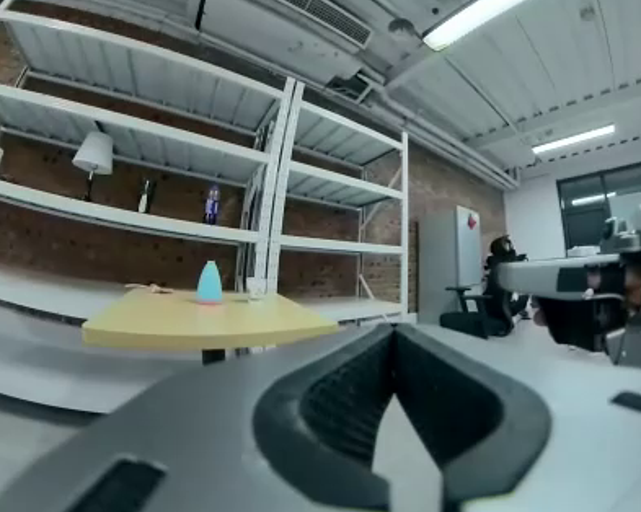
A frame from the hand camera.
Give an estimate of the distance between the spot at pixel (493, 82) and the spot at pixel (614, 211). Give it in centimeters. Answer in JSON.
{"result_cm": 342.6}
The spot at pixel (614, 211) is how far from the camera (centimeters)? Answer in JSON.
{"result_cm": 223.7}
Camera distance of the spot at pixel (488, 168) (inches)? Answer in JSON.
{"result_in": 125.8}
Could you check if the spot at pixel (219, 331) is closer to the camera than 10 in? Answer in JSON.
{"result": false}
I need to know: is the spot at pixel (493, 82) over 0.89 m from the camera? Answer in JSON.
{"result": true}
